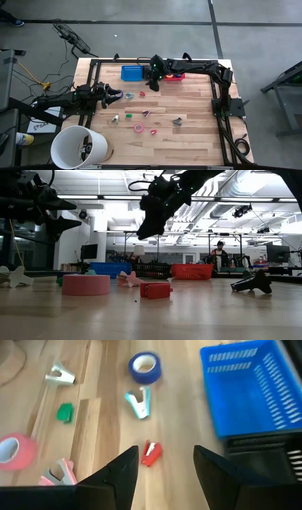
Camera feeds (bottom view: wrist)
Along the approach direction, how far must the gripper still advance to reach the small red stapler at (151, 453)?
10.8 centimeters.
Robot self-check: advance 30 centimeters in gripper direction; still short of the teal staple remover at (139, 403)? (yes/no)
No.
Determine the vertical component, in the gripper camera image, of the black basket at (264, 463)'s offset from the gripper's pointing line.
7.2 centimeters down.
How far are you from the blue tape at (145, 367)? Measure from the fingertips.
23.8 centimeters.
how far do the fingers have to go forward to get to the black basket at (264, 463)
8.8 centimeters.
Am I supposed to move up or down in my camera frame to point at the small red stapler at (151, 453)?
Down.
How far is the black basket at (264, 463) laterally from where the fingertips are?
15.0 centimeters right.
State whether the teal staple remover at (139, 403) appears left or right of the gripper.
Left.
